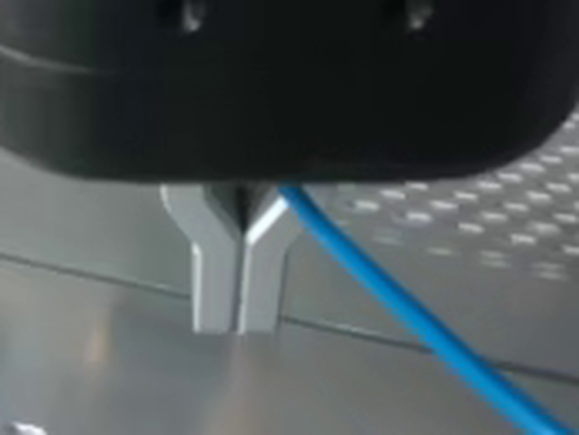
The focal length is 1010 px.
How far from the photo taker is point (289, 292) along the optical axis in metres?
0.346

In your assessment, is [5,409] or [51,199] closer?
[5,409]

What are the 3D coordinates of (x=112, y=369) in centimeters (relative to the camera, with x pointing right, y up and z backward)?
(-5.3, -4.6, -30.0)

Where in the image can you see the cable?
[517,406]

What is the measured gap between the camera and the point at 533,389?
339mm

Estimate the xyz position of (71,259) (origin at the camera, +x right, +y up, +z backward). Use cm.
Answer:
(-7.2, -1.4, -33.2)

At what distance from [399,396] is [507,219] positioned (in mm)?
115

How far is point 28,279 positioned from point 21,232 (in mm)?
23

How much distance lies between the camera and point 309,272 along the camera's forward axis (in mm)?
356

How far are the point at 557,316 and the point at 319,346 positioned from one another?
0.093 meters

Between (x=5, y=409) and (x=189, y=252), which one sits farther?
(x=189, y=252)

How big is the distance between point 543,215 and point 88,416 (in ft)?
0.699

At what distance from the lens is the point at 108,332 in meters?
0.311

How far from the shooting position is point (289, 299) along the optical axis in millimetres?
344

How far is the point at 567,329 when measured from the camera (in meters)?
0.367

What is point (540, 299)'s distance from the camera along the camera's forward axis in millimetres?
377

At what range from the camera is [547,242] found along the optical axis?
1.326 ft
